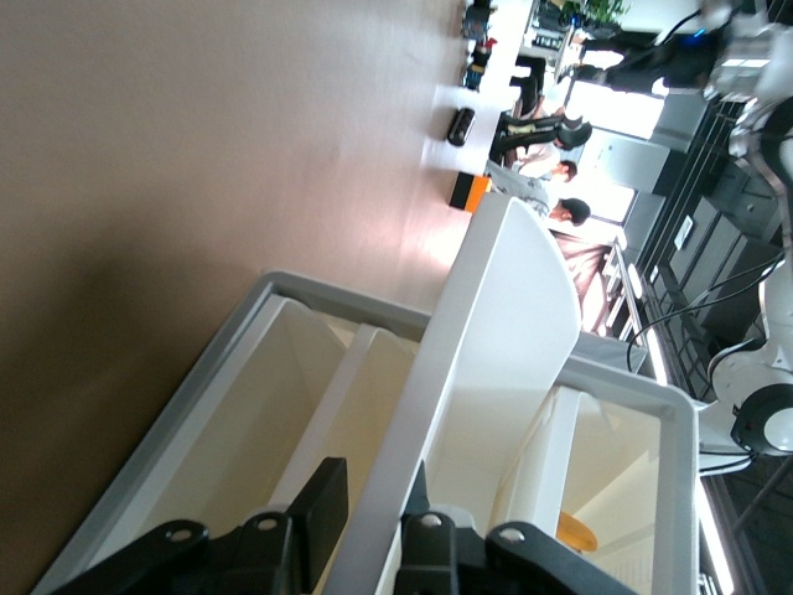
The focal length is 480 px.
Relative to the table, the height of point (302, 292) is 3.7 cm.
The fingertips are 14.1 cm off the table.
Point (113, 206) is 0.0 cm above the table.
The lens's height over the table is 16.2 cm.
